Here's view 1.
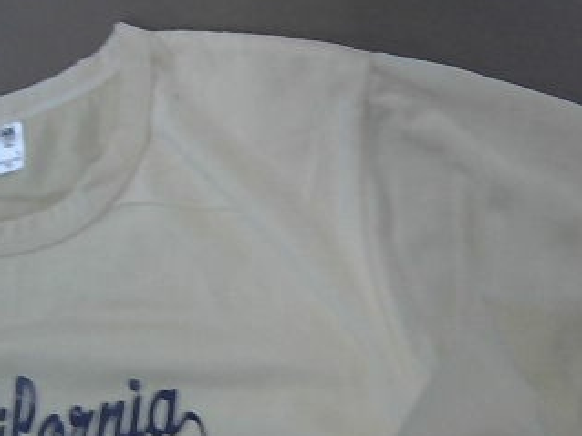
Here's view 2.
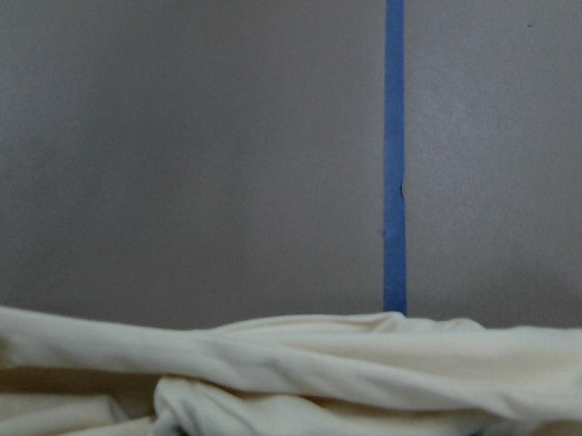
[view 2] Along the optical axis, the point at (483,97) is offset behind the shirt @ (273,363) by 4.6 cm.
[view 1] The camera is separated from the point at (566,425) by 28.6 cm.
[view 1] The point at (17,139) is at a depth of 42.9 cm.
